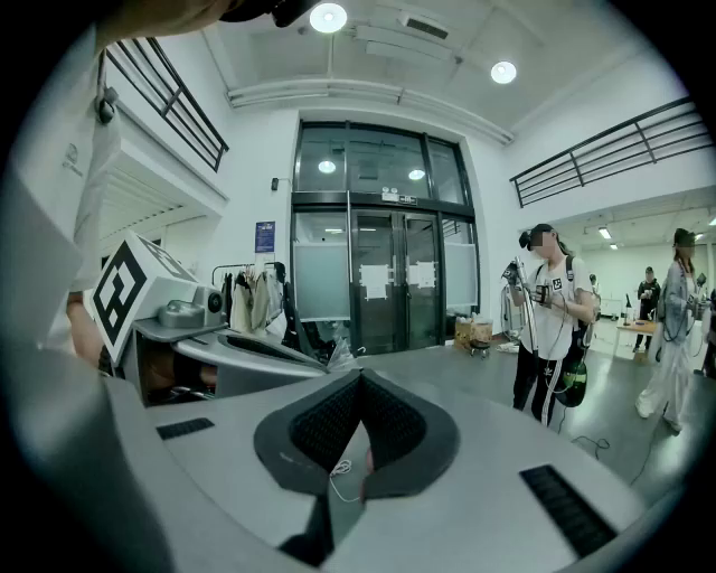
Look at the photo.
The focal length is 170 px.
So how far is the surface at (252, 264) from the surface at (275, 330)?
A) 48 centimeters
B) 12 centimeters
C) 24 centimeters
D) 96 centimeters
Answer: D
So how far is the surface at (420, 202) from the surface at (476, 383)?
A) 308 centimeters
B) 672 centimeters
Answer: A
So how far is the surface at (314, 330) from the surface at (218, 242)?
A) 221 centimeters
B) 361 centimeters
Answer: A
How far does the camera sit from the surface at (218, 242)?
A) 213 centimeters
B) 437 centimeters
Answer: A
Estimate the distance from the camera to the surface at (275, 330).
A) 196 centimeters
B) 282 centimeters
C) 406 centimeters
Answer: A
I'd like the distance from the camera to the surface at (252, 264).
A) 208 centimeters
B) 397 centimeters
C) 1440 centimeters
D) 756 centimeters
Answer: A
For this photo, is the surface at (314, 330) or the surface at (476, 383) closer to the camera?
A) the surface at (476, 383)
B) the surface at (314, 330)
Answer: A
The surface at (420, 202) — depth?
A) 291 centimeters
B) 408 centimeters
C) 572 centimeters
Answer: A
